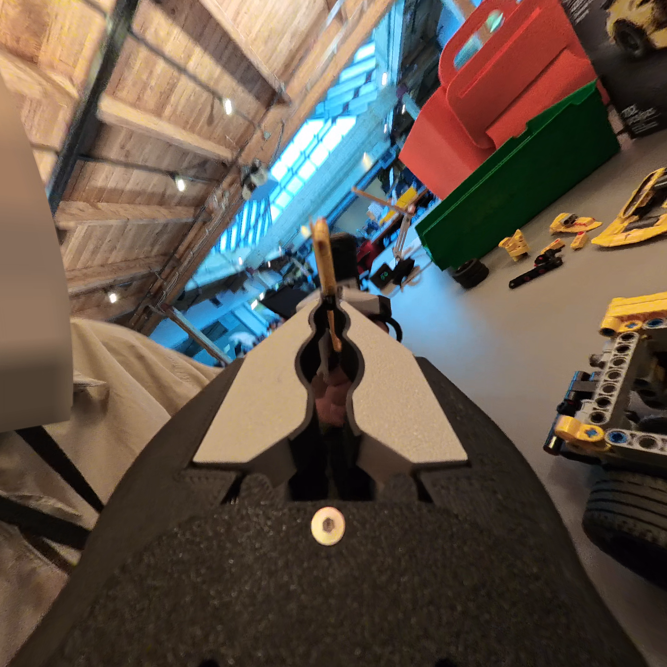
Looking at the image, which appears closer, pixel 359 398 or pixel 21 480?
pixel 359 398

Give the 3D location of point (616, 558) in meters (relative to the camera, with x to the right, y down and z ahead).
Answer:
(0.110, 0.088, 0.109)

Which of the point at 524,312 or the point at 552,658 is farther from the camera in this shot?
the point at 524,312

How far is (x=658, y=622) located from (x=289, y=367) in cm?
16.1

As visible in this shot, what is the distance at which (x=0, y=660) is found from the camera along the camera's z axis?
0.545 feet

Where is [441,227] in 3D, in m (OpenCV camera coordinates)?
(0.181, -0.179, 0.470)

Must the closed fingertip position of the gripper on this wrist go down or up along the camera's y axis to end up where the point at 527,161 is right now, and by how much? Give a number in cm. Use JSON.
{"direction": "up", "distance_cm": 24.0}

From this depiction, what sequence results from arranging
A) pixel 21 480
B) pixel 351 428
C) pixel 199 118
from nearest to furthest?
pixel 351 428
pixel 21 480
pixel 199 118

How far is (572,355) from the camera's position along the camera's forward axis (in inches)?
8.27

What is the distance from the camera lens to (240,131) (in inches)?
176.46

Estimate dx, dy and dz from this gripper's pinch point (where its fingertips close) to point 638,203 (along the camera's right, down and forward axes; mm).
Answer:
(287, -107, 111)

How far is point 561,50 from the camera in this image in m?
0.53

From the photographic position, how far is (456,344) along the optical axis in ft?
1.12

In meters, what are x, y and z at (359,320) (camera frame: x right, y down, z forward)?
(0.011, -0.006, 0.116)

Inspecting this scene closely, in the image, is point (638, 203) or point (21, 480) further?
point (638, 203)

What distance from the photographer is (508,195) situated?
44.0 centimetres

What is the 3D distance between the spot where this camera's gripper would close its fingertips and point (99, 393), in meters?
0.29

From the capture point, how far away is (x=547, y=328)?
0.821 feet

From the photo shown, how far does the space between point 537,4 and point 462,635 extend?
87.8cm

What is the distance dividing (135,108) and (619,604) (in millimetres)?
4383

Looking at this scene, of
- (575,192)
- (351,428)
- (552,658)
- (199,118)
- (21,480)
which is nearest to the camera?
(552,658)

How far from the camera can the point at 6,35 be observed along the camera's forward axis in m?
1.88

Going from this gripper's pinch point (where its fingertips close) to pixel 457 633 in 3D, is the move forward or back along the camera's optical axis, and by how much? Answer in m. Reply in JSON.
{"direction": "back", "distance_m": 0.114}

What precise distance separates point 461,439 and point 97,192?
4746 mm

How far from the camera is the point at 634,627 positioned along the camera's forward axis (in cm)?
10.3

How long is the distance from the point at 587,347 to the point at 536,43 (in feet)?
2.21

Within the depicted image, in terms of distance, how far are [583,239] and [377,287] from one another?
2.218ft
